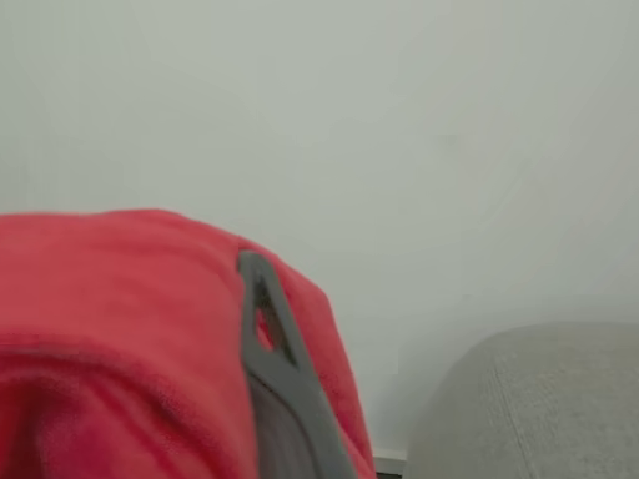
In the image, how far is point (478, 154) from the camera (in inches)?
22.49

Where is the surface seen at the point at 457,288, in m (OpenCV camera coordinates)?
(0.135, 0.049, 0.630)

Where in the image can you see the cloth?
[1, 334]

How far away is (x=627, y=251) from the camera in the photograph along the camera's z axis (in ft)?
1.99

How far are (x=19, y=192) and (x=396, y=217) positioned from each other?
0.39 meters

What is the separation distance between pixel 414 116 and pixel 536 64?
0.11 meters

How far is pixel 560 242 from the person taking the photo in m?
0.60

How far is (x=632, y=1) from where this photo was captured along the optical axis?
1.686 feet

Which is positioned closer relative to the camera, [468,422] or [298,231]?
[468,422]

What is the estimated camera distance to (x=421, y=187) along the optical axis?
0.59 metres

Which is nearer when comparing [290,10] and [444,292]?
[290,10]

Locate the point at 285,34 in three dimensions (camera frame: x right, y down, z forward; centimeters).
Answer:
(-3.1, -18.1, 53.0)

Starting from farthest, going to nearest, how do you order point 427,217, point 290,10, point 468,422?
point 427,217 → point 290,10 → point 468,422

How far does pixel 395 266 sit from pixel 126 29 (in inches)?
13.55

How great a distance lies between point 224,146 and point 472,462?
34.5 centimetres

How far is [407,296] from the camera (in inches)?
25.04

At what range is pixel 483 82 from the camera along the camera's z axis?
0.54 meters

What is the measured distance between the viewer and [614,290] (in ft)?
2.04
